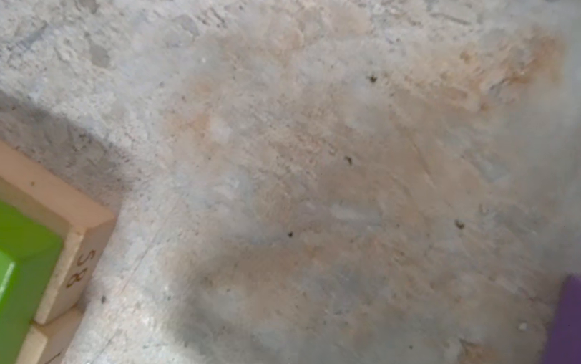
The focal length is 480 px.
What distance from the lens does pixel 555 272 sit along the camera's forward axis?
0.109 metres

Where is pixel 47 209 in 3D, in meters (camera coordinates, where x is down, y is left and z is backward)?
(0.005, 0.054, -0.109)

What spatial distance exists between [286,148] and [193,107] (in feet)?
0.080

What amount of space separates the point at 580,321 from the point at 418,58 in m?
0.061

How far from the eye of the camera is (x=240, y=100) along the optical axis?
114mm

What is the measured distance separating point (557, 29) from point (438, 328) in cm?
6.8

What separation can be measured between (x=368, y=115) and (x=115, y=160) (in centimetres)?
6.3

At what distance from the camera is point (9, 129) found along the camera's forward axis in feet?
0.404

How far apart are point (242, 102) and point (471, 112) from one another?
0.053 m

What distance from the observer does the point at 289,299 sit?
0.389ft

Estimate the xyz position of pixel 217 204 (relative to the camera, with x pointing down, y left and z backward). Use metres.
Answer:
(0.005, 0.018, -0.118)

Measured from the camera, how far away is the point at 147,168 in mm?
119

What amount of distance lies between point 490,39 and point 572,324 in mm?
59

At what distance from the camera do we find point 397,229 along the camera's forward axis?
0.112m

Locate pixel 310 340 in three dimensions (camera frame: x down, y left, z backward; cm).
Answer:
(3.5, -0.5, -11.9)

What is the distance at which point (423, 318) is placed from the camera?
114 mm

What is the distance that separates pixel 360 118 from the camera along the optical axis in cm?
11.0

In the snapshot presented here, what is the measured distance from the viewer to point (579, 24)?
10.0 centimetres
